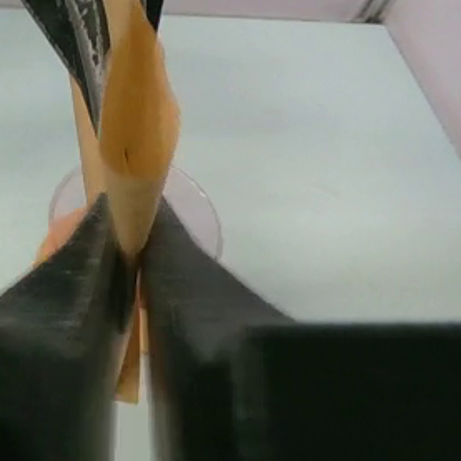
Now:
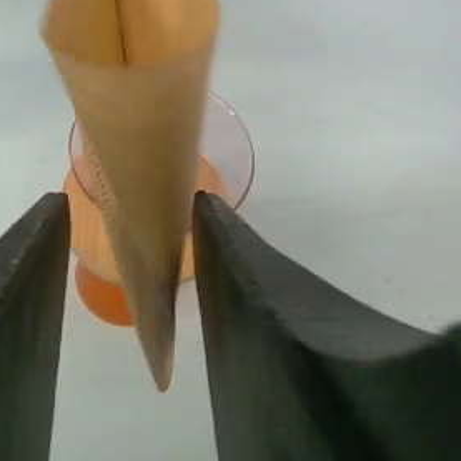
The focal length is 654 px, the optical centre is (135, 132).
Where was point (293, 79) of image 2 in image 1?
[254, 156]
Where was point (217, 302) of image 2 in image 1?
on the gripper
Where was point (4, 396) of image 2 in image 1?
on the gripper
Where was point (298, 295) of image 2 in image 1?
on the gripper
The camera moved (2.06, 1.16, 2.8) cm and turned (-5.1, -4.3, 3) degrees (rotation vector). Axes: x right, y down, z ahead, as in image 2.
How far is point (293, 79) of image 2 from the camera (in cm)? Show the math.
In image 1: (254, 156)
Lens distortion: small
With the camera's turn undone = (254, 156) rotated by (5.1, 4.3, -3) degrees = (305, 90)
Parallax in x = 305 - 293 = 12 px
Pixels from centre = 305 - 135 = 170 px
Depth = (focal length * move right - pixels from centre * move ahead) / parallax = (654 * 2.06 - 170 * 2.8) / 12 = (1347.24 - 476) / 12 = 871.24 / 12 = 72.6 cm
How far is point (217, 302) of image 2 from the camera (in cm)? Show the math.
In image 1: it moves with the camera, so can't triangulate
Depth by eye ≈ 11.1 cm
